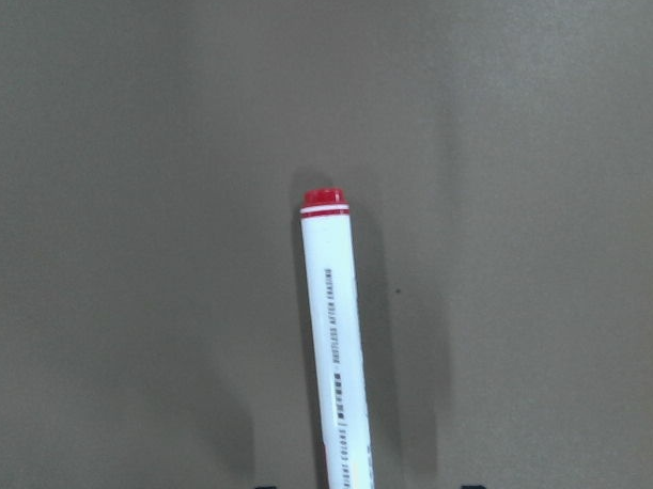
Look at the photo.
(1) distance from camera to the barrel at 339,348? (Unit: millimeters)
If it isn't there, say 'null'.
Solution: 165 mm
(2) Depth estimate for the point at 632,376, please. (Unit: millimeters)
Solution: 172 mm
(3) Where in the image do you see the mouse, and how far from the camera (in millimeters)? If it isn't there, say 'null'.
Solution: null
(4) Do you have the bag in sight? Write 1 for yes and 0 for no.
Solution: 0
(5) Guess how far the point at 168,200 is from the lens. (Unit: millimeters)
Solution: 190 mm
